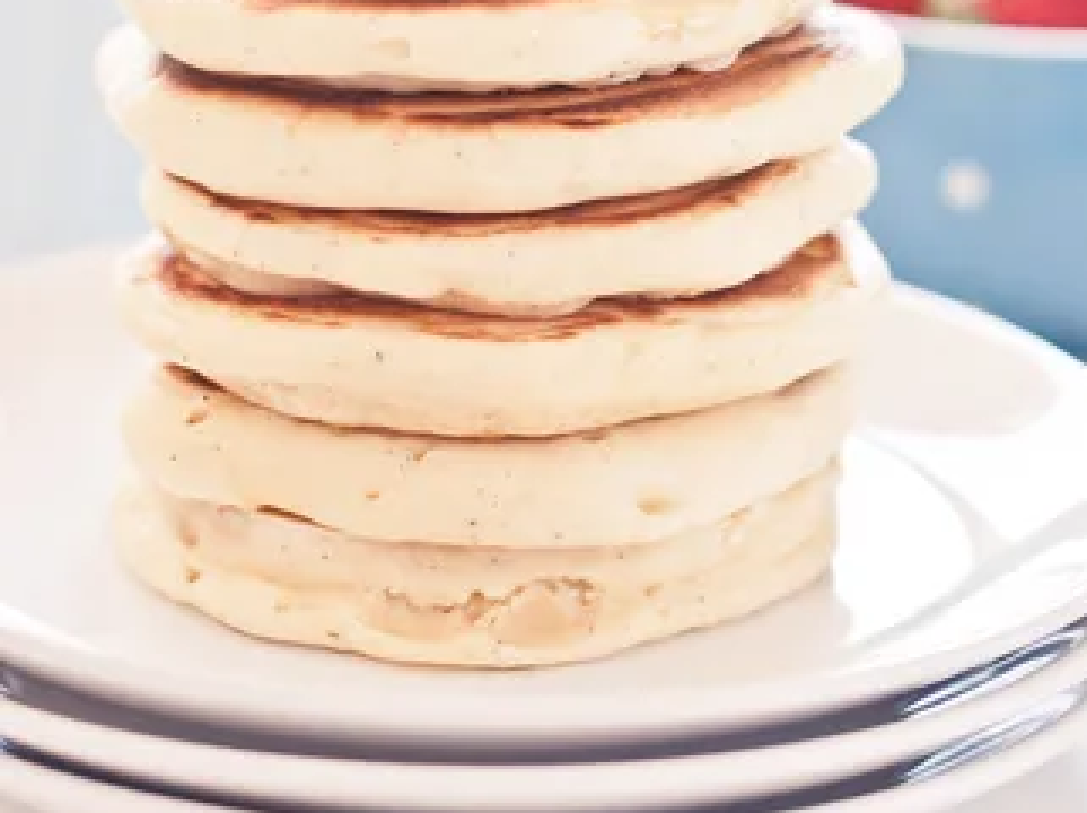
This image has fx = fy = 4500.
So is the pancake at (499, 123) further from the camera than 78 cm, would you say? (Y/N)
N.

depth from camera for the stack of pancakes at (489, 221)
57.2 cm.

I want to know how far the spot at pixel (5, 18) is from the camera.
75.1 cm.

